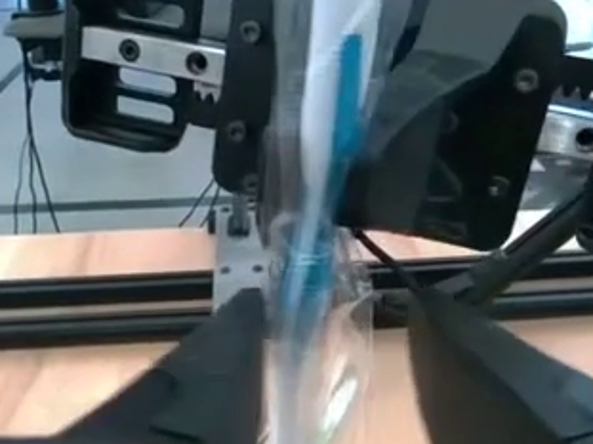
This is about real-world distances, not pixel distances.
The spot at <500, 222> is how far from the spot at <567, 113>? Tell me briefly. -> 35 millimetres or so.
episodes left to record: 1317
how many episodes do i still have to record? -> 1317 episodes
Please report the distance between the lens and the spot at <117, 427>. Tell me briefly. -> 60 millimetres or so.
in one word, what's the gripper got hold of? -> packet
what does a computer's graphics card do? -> it handles drawing images and video so they can be shown on a screen.
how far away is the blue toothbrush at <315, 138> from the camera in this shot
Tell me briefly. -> About 101 millimetres.
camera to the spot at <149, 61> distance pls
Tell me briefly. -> Around 177 millimetres.
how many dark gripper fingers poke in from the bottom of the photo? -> two
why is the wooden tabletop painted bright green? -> it's not green, it's light tan
